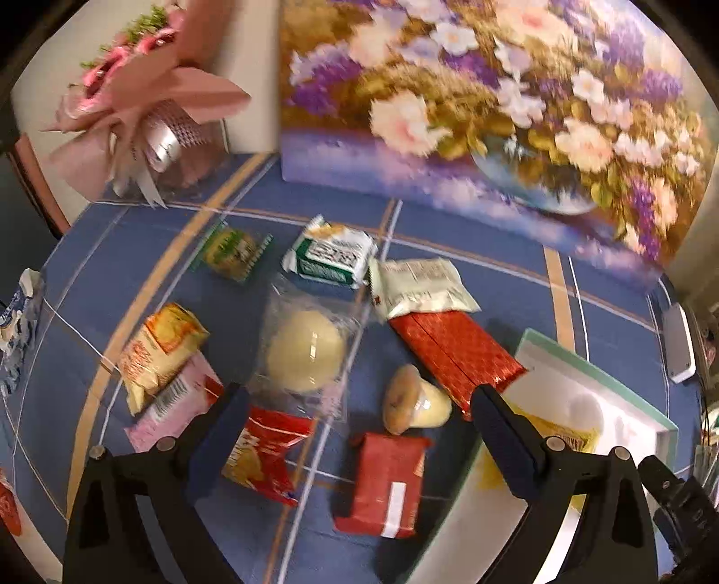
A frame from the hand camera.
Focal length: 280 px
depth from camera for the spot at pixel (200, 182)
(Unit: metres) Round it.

About 0.32 metres.

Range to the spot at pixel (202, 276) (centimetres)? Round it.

About 25 centimetres.

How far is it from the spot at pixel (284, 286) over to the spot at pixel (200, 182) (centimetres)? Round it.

About 25 centimetres.

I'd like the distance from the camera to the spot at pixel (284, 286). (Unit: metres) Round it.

About 0.24 metres.

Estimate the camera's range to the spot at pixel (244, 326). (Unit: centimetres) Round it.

About 22 centimetres.

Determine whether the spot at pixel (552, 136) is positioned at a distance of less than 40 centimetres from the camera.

Yes.

